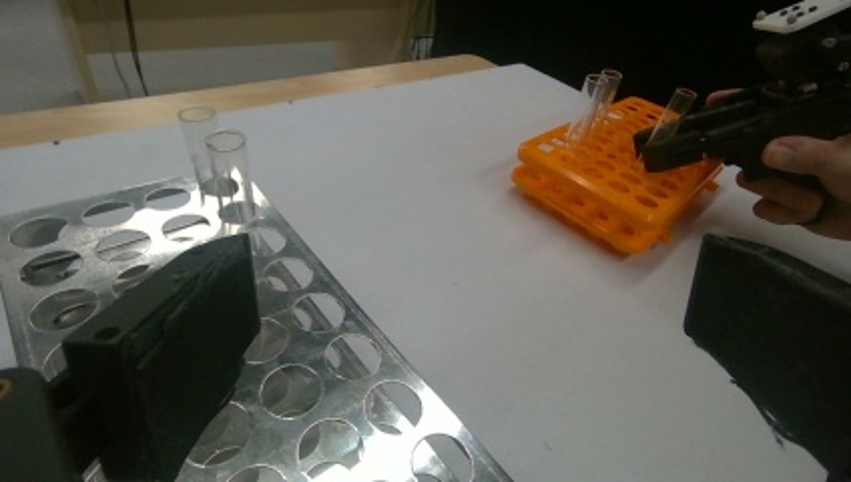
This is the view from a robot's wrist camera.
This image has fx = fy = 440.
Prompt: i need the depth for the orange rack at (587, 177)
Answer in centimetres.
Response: 33.2 cm

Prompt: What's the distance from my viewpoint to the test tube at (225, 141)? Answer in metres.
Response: 0.177 m

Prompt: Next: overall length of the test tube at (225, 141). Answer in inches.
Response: 1.6 in

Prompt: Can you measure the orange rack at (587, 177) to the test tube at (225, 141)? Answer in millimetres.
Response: 258 mm

